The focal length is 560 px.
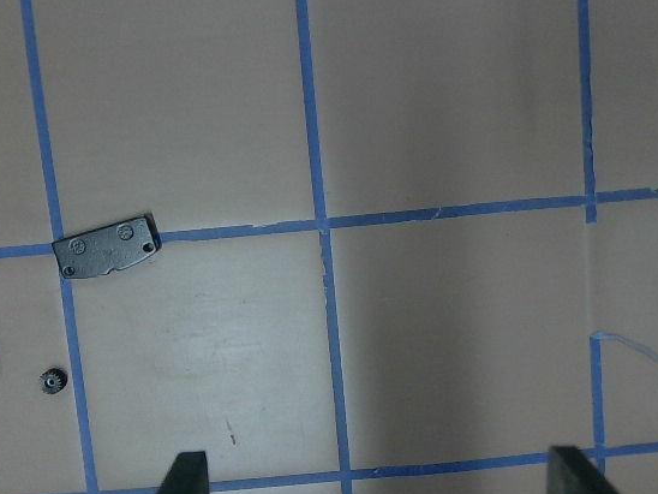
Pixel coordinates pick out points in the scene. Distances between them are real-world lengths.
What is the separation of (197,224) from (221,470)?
23.5cm

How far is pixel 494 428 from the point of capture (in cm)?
52.1

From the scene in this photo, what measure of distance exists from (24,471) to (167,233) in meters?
0.269

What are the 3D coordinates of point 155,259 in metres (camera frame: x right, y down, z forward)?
(-0.159, 0.011, 0.512)

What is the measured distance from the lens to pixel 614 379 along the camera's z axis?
517 millimetres

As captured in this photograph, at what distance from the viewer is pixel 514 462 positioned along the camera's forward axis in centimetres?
52.4

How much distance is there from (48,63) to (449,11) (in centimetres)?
35.7

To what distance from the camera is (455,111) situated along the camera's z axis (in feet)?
1.641

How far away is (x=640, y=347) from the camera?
51.5cm

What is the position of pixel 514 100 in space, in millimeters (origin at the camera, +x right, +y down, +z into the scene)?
(165, -130, 499)

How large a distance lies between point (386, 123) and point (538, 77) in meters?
0.141

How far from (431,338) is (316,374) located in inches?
4.44

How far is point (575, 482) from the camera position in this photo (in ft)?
0.414

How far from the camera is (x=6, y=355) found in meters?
0.519

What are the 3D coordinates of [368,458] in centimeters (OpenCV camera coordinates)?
(3.7, 20.1, 52.4)

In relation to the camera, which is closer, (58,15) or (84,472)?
(58,15)

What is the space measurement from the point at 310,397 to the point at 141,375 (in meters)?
0.160

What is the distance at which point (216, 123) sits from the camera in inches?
19.75

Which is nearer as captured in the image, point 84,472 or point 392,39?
point 392,39

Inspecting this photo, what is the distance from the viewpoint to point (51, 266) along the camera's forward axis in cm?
51.2
